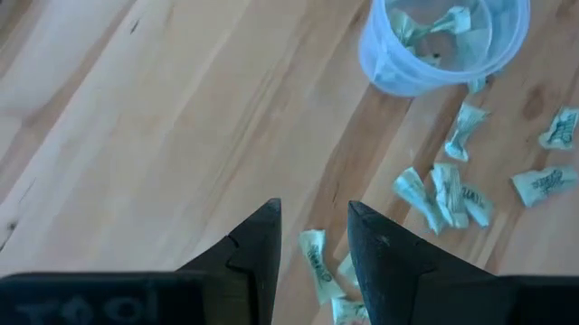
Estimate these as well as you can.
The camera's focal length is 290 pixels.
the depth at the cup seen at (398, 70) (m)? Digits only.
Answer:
0.218
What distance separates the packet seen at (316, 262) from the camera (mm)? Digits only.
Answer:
256
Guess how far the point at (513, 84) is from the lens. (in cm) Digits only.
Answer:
28.6
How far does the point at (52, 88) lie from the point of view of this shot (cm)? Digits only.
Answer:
25.2
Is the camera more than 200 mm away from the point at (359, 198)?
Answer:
yes
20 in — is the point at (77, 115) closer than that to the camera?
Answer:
yes
